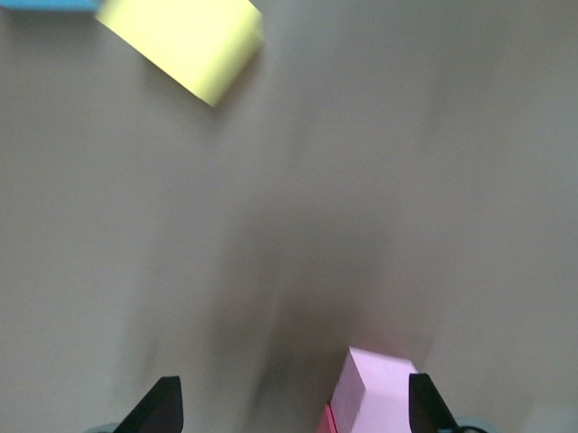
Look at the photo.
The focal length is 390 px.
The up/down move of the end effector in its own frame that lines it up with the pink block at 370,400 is 8 cm down.
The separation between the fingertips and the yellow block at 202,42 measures 19 cm.
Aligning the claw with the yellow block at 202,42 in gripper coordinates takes 6 cm to the left and 17 cm up.
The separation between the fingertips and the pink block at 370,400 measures 16 cm.
